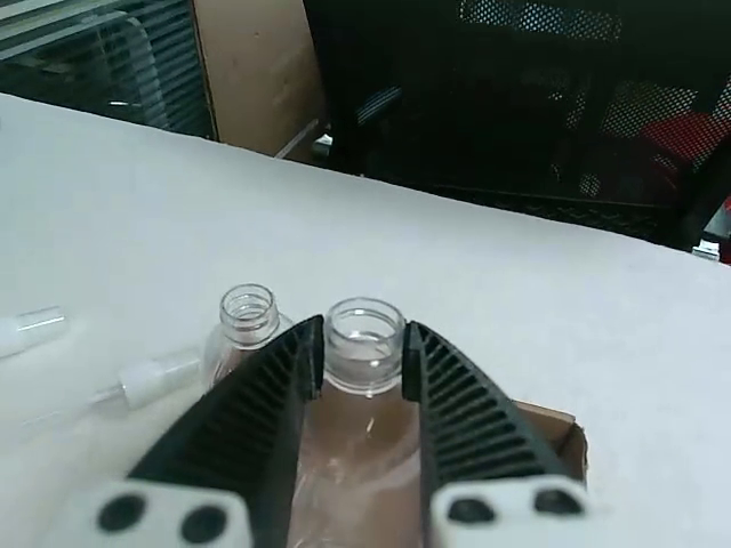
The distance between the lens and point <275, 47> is 122.5 centimeters.
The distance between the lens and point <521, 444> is 9.2 centimeters.
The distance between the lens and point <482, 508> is 7.5 centimeters.
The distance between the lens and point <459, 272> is 38.1 centimeters.
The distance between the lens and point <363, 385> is 14.3 centimeters.
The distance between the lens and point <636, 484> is 26.4 centimeters.
